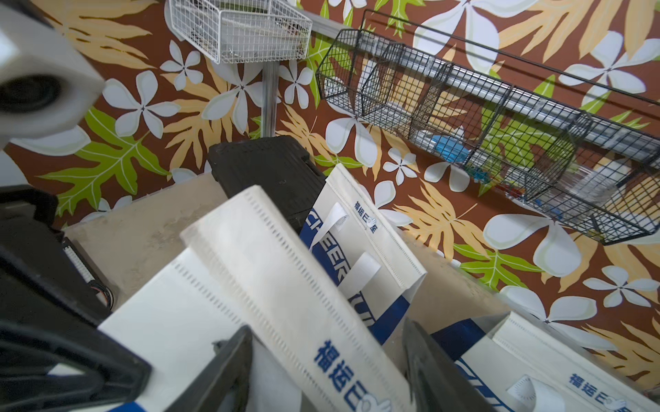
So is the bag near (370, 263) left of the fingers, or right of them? right
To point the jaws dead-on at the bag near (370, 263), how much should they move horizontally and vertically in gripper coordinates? 4.8 cm right, 9.4 cm down
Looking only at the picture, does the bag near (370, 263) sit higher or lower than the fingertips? higher
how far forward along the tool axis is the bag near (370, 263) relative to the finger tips ~15.6 cm
